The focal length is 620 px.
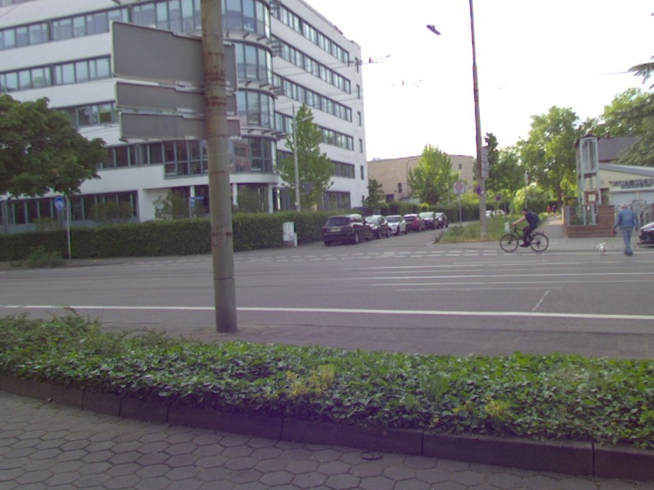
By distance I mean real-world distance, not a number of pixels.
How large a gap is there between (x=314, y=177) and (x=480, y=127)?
13.6 m

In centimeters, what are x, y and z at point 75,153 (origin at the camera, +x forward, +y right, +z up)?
(3292, -1307, 466)

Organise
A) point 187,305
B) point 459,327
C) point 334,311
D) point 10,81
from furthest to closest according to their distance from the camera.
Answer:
1. point 10,81
2. point 187,305
3. point 334,311
4. point 459,327

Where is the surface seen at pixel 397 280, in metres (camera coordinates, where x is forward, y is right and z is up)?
(15.93, 1.81, -0.89)

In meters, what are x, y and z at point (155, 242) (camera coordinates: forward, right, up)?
(33.04, -8.94, 0.15)

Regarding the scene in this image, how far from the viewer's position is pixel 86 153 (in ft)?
110

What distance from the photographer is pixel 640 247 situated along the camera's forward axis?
23970mm

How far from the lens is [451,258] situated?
903 inches

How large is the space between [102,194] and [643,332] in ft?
135

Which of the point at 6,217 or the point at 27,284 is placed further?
the point at 6,217

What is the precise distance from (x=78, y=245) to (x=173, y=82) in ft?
92.5

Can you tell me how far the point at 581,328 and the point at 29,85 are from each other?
46427 millimetres

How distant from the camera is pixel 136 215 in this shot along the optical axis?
44005mm

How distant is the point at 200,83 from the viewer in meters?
9.40

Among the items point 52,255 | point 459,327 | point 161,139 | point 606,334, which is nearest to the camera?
point 606,334

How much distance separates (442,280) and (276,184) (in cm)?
2999

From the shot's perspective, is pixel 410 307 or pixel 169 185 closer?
pixel 410 307

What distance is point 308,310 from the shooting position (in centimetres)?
1200

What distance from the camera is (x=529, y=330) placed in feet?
29.4

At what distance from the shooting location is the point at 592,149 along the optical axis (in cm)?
2829

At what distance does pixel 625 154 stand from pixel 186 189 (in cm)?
5676

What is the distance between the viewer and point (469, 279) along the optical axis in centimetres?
1517

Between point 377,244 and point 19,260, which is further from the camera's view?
point 19,260
